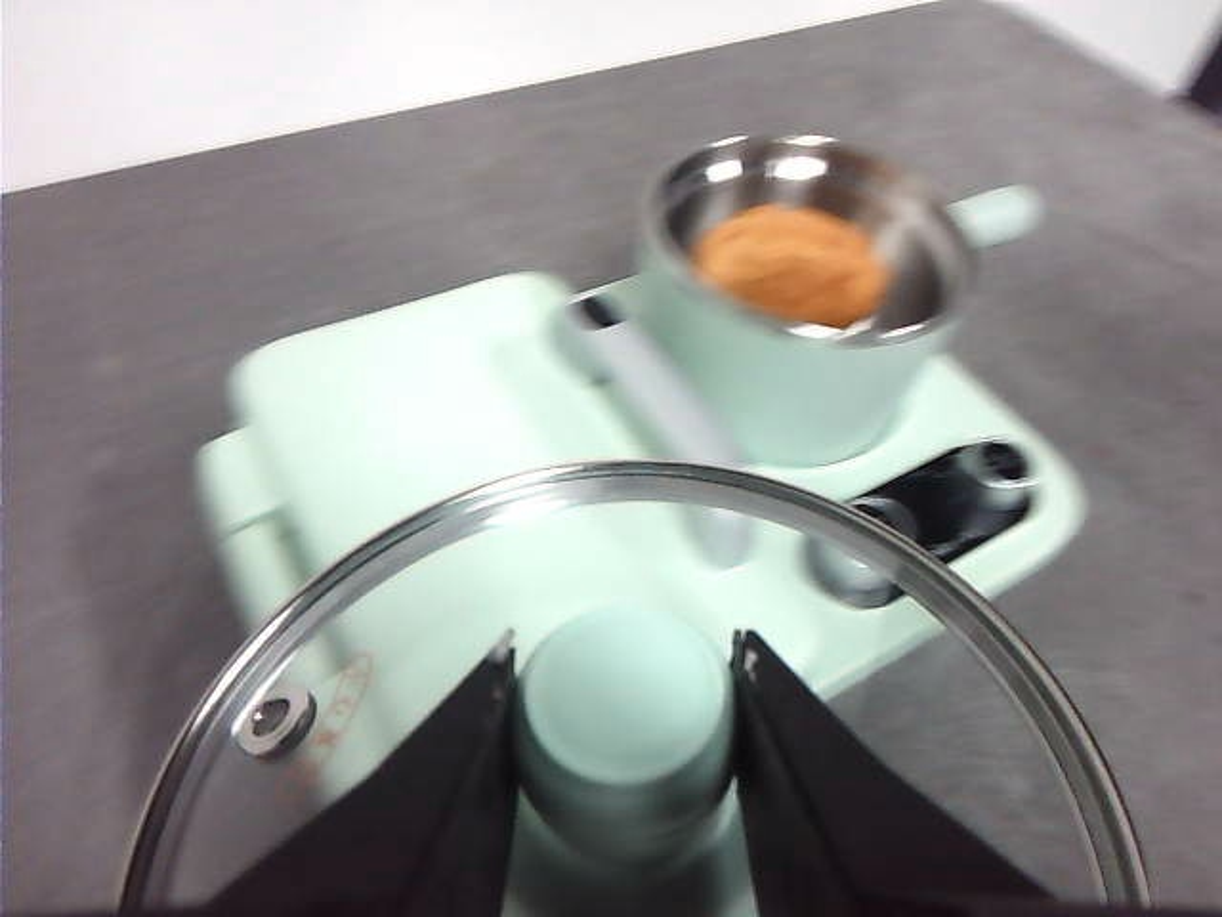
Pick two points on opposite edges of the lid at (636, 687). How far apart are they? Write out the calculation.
Real size ≈ 15.2 cm
Edge pixels: (209, 687), (1060, 687)
Apparent size = 1060 - 209 = 851 px
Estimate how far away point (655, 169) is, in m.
0.690
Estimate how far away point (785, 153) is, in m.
0.456
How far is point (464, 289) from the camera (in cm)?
44.0
